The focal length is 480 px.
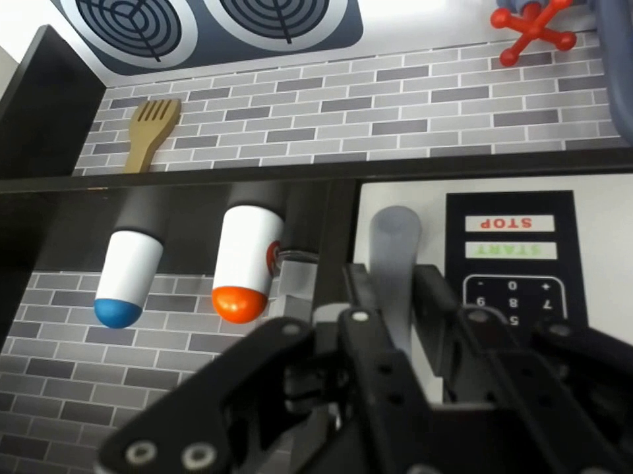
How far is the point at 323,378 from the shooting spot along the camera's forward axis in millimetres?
122

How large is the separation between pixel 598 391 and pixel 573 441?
0.043 metres

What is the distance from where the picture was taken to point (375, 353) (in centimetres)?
10.4

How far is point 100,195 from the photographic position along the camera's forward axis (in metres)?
0.266

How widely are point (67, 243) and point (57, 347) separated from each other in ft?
0.294

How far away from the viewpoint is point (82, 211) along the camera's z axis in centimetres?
28.7

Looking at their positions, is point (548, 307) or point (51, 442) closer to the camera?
point (548, 307)

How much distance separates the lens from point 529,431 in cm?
8.2

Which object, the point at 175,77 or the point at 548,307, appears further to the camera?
the point at 175,77

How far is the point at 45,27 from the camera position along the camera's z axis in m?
0.428

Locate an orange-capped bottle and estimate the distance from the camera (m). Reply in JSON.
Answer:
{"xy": [246, 257], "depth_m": 0.240}

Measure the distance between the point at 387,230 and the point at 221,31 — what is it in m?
0.308

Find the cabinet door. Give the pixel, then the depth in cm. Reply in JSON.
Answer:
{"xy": [630, 224], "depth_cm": 18.0}

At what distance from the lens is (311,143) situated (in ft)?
1.280

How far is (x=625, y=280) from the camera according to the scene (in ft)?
0.568

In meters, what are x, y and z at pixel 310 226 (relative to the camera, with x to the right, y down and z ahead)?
(-0.003, -0.006, 0.261)

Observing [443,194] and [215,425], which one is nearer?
[215,425]

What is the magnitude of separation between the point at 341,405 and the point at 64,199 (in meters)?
0.226

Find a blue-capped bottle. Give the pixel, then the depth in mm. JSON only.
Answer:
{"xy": [129, 276], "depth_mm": 293}

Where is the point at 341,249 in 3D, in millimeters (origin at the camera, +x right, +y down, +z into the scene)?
(10, 5, 206)
